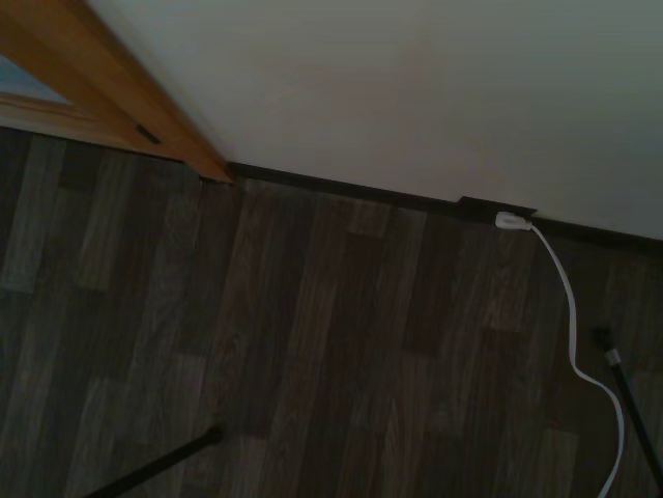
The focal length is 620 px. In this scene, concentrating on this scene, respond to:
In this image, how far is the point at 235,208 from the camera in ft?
3.59

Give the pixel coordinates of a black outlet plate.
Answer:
(497, 205)

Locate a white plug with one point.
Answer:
(515, 220)
